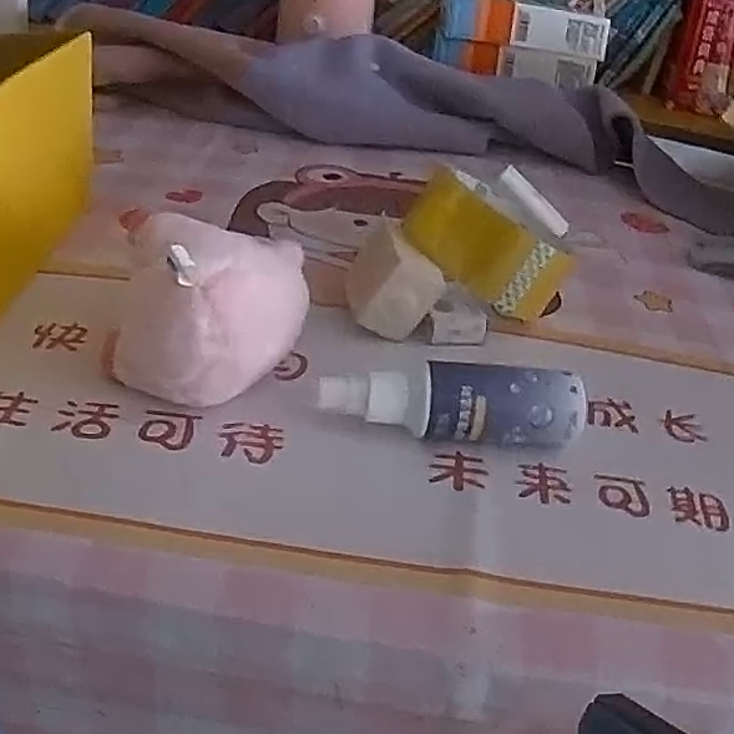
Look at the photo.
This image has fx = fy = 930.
**To push the yellow tape roll aside, should the gripper travel along the left or right part of the frame?**
Right.

**From the camera's perspective, is 'to the left of the pink plush toy' a wrong description of where the yellow tape roll is?**
Yes.

**If you faced the camera, which of your ears, right or left, would be farther from the pink plush toy?**
Left.

